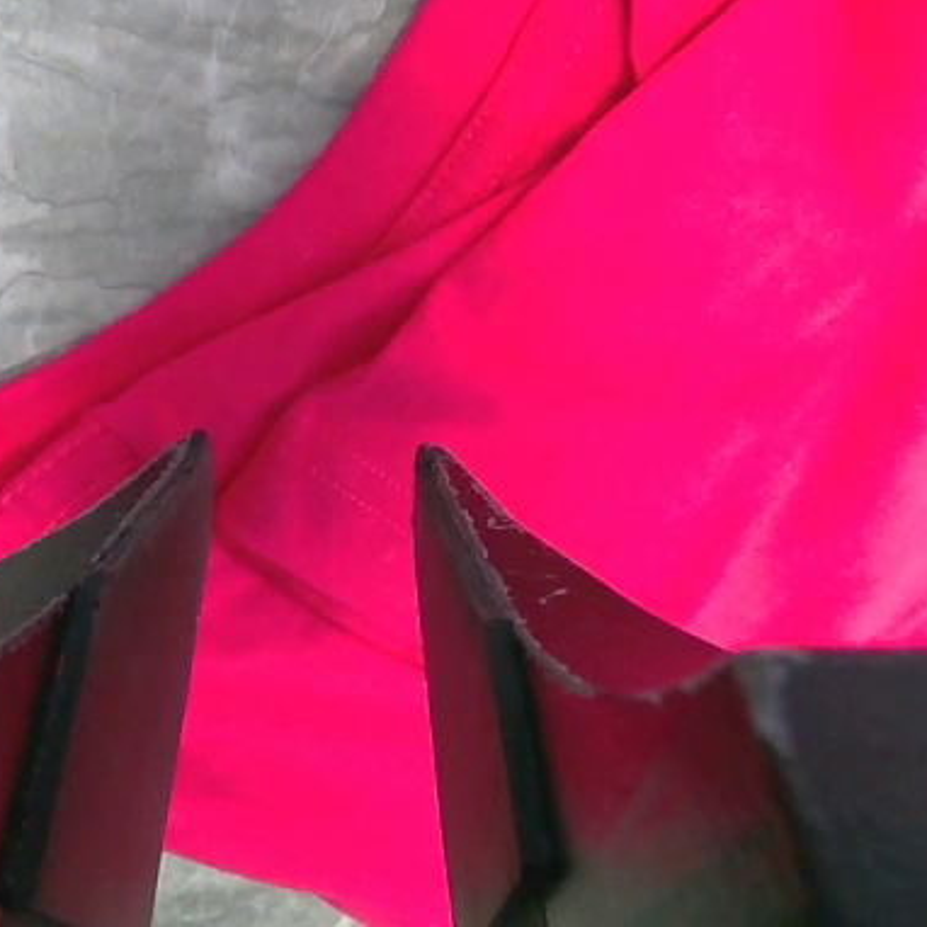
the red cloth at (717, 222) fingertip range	0.09 metres
